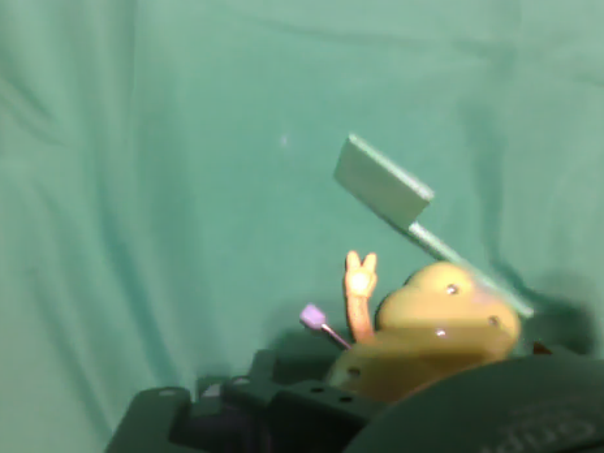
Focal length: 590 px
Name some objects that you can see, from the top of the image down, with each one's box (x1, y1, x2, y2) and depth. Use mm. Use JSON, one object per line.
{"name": "silver toy cleaver", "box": [335, 134, 534, 318], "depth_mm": 249}
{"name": "purple toy stick", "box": [299, 303, 351, 349], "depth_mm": 250}

